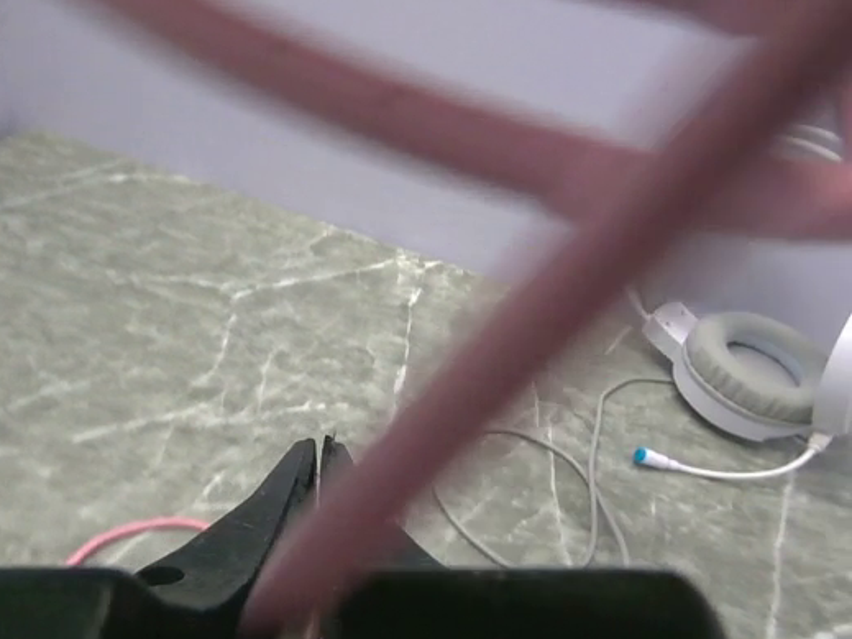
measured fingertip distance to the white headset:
433 mm
